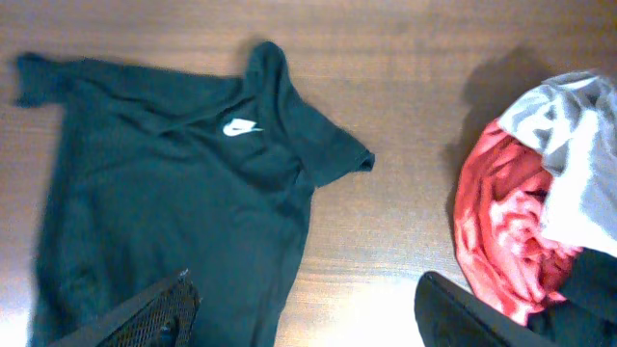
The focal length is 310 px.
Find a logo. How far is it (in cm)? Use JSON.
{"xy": [238, 126], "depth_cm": 42.5}
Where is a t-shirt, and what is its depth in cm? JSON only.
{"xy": [198, 154], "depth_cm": 42.4}
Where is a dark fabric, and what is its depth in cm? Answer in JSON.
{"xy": [576, 323], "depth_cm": 34.7}
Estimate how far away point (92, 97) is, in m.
0.436
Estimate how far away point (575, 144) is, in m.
0.320
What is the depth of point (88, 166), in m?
0.426
